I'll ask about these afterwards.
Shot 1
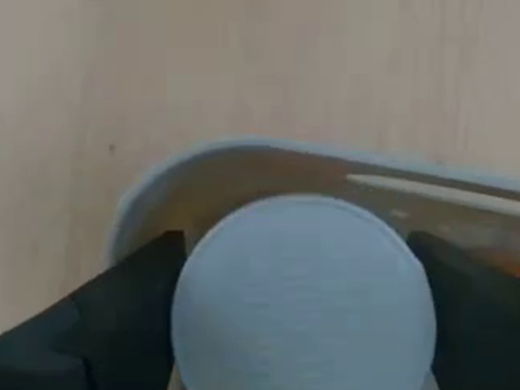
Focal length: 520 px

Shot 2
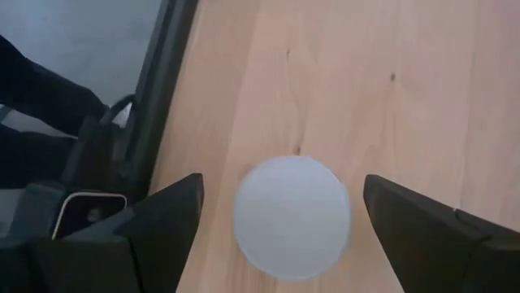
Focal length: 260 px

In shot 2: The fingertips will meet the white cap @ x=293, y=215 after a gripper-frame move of 2mm right, 4mm down and 12mm back.
